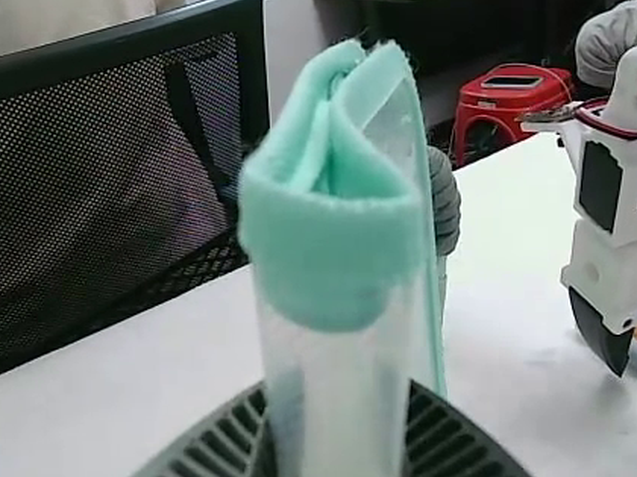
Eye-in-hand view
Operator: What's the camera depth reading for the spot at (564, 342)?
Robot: 15.3 inches
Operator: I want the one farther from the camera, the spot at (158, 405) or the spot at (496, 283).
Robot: The spot at (496, 283)
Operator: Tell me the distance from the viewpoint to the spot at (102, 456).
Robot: 14.6 inches
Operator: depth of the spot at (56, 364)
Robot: 18.3 inches
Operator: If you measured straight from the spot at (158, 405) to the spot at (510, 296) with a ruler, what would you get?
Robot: 9.0 inches
